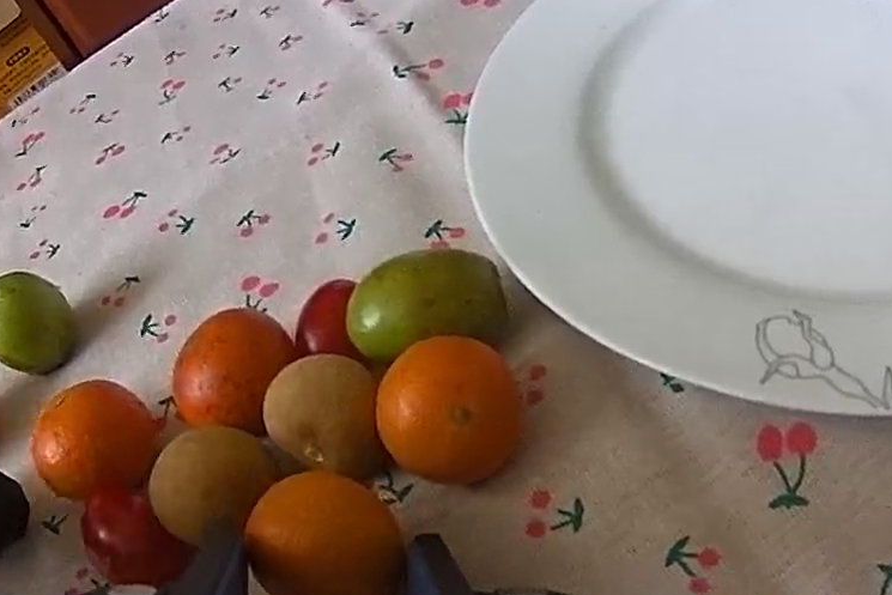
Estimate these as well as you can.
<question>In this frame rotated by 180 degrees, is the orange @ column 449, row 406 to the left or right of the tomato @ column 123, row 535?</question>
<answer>Left.</answer>
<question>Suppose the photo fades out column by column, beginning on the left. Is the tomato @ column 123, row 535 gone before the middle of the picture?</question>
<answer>Yes.</answer>
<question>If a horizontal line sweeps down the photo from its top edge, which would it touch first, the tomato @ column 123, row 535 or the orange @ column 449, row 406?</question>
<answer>The orange.</answer>
